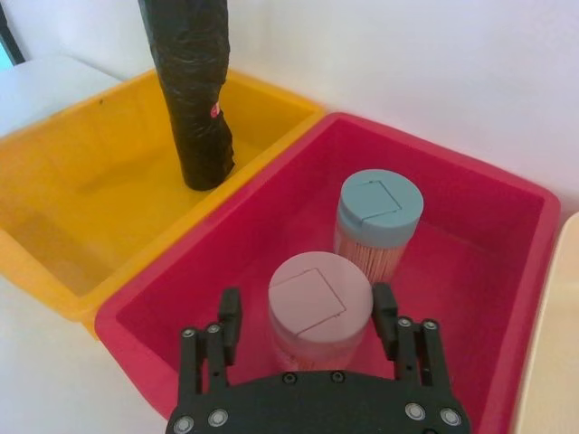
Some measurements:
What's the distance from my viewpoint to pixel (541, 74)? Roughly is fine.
0.23 metres

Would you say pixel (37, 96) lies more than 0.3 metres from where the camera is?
yes

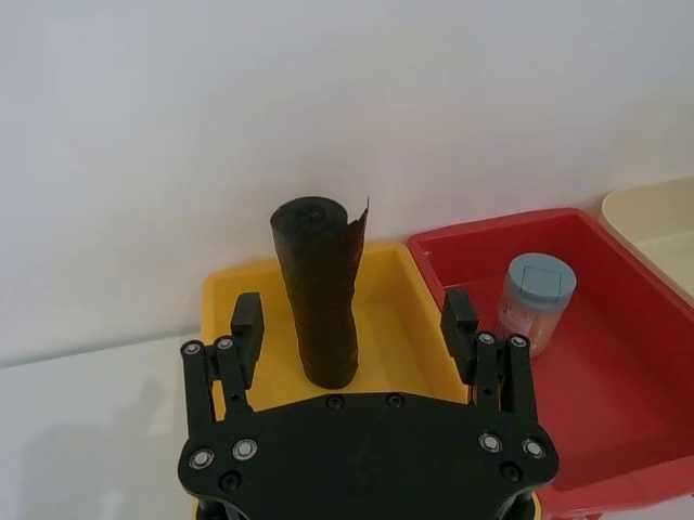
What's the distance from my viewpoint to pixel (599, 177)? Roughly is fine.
0.43 metres

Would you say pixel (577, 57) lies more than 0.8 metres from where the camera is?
no

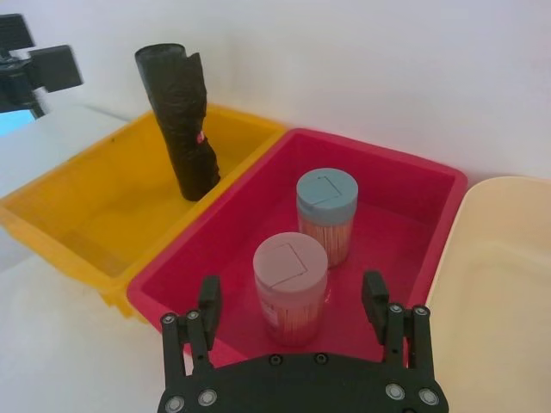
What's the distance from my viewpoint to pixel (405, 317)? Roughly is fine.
0.14 metres

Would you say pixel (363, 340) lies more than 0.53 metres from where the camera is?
no

